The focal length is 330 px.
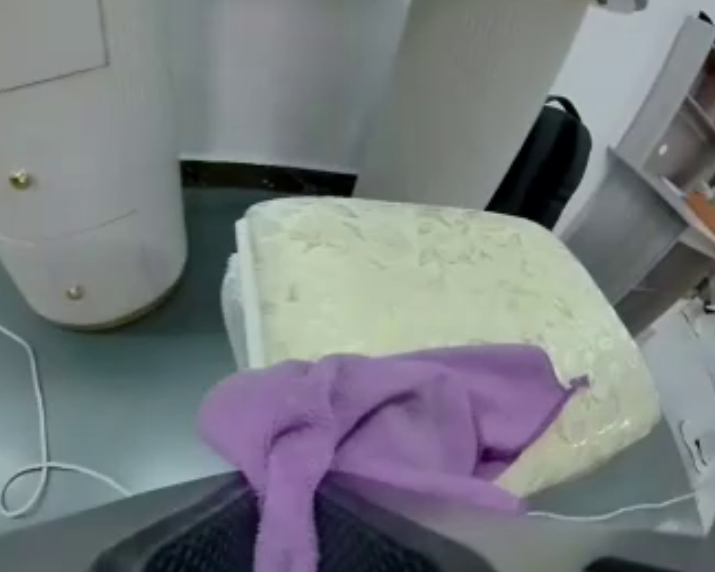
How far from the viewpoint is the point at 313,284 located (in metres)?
0.201

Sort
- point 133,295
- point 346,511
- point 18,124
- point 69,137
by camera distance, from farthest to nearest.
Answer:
point 133,295 → point 69,137 → point 18,124 → point 346,511

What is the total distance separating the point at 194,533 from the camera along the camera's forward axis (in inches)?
2.40

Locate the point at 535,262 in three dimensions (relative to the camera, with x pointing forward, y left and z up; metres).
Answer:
(0.301, -0.163, 0.022)

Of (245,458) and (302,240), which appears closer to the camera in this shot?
(245,458)

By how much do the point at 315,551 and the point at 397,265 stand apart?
18.0cm

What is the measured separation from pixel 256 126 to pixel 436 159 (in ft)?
1.704

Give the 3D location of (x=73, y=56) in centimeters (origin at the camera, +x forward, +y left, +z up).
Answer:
(23.2, 28.0, 25.8)

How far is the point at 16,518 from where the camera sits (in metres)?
0.262

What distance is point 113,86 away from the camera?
295 millimetres

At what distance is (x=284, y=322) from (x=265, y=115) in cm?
82.0

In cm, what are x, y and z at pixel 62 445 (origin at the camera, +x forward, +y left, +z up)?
(36.5, 46.9, -26.2)

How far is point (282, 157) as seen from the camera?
921 millimetres

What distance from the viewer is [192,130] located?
783 millimetres

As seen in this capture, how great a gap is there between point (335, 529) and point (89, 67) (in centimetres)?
45.8

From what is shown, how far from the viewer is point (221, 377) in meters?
0.556

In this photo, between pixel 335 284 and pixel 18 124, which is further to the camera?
pixel 18 124

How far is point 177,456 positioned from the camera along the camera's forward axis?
43.8 centimetres

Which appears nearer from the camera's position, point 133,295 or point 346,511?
point 346,511

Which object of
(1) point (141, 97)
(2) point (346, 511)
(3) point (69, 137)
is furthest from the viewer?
(1) point (141, 97)

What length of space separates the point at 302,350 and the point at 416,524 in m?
0.113

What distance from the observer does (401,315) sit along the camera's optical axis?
0.665ft

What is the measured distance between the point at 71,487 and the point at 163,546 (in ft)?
1.795
